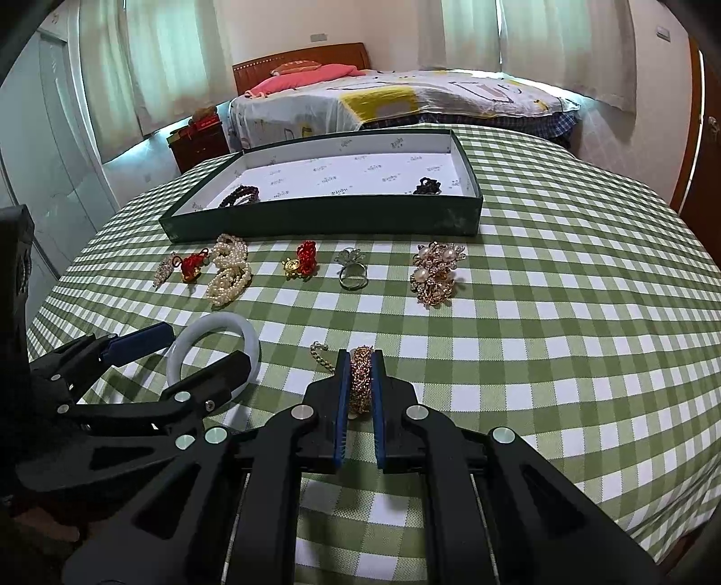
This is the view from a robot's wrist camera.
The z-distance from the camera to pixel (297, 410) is 78 mm.
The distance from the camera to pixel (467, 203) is 186 mm.
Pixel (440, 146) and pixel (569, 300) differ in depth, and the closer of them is pixel (569, 300).
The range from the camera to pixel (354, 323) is 164 mm.
